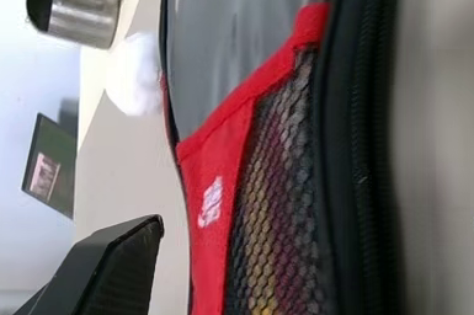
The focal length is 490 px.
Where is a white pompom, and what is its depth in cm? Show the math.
Location: (132, 76)
Opposite edges: (131, 36), (134, 115)
Span in the image = √((134 − 131)² + (115 − 36)²) = 79 px
True span ≈ 5.3 cm
Depth = focal length × true span ÷ span in the image = 490 × 5.3 ÷ 79 = 32.9 cm
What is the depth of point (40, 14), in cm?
52.6
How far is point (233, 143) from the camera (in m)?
0.160
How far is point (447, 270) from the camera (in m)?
0.109
